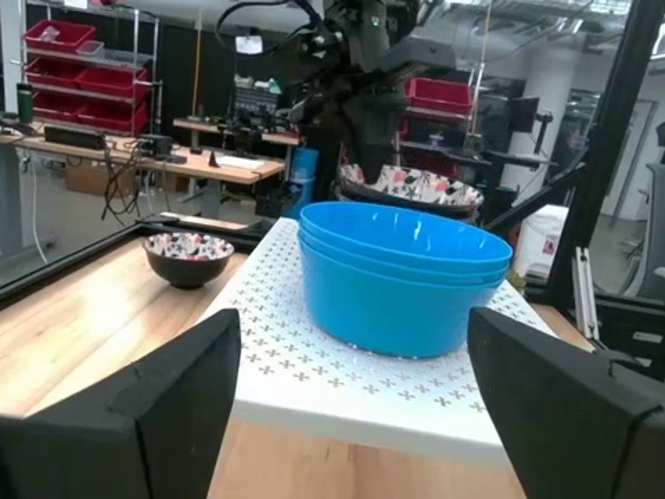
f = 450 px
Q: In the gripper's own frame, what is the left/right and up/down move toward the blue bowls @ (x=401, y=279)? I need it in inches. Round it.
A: Go 1 inch to the right and 1 inch down.
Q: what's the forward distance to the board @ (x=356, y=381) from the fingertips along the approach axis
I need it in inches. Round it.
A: 3 inches along the approach axis.
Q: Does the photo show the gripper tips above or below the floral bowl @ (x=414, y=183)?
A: In the photo, the gripper tips are below the floral bowl @ (x=414, y=183).
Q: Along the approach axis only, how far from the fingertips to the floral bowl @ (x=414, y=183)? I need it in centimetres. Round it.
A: Estimated 32 centimetres.
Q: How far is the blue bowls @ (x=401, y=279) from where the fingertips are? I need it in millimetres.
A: It's 103 millimetres.
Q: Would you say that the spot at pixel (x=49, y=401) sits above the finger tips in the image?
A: No.
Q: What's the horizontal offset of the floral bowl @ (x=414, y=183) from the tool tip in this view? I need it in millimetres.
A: Approximately 80 millimetres to the right.
